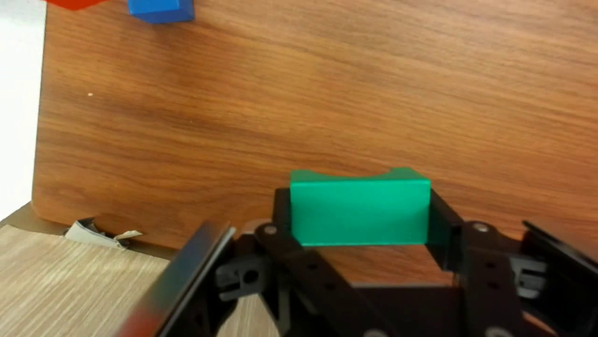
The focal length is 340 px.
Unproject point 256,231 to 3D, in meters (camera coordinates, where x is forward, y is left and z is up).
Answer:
(0.121, 0.015, -0.022)

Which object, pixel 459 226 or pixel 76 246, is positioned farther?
pixel 76 246

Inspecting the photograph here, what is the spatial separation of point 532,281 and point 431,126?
133 mm

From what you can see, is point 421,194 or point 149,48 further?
point 149,48

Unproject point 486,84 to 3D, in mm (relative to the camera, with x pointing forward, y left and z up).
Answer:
(224, -121, 56)

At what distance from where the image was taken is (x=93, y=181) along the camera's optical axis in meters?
0.240

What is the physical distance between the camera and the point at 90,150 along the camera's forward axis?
0.773ft

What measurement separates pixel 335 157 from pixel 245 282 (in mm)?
135

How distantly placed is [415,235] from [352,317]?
0.285ft

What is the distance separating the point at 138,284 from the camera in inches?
9.16

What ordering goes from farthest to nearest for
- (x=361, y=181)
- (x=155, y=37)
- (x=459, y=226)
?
(x=155, y=37) → (x=361, y=181) → (x=459, y=226)

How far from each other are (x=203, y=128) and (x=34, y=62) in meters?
0.117

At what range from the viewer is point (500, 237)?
0.120 m

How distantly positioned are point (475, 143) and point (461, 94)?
0.035 meters

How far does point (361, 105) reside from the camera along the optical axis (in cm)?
22.8

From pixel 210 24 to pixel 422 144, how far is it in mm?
160

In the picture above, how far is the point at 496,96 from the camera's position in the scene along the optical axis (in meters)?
0.226

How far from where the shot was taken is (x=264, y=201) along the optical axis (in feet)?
0.795

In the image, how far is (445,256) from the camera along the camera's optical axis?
0.441ft

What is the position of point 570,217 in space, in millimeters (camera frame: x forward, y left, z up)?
(243, -191, -34)

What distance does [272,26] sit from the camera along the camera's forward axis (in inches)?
8.57

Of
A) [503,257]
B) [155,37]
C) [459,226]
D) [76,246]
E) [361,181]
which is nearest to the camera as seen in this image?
[503,257]

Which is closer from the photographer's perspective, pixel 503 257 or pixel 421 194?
pixel 503 257
